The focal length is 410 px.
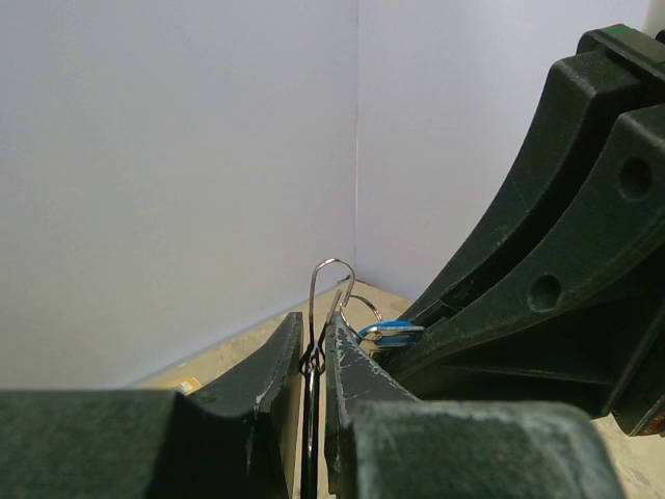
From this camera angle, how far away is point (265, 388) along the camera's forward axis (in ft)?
0.261

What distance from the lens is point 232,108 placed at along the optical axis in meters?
0.626

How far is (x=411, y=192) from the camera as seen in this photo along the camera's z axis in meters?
0.793

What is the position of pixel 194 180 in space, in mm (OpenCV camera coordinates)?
(-216, -110, 609)

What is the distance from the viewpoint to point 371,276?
36.56 inches

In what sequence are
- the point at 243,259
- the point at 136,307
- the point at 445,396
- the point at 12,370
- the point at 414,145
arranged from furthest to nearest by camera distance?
the point at 414,145, the point at 243,259, the point at 136,307, the point at 12,370, the point at 445,396

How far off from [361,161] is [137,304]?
1.688 feet

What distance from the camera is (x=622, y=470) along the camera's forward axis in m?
0.445

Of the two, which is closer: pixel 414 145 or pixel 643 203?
pixel 643 203

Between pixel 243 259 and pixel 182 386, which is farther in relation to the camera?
pixel 243 259

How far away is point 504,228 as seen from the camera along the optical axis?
0.112 meters

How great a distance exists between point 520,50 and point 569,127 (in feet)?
1.995

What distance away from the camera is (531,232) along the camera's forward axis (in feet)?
0.350

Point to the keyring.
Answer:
(397,330)

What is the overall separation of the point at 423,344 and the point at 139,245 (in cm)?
54.3

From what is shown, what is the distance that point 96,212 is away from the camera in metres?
0.518

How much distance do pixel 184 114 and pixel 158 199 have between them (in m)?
0.126

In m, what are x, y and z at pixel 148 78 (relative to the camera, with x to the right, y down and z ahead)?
(-0.249, -0.229, 0.525)
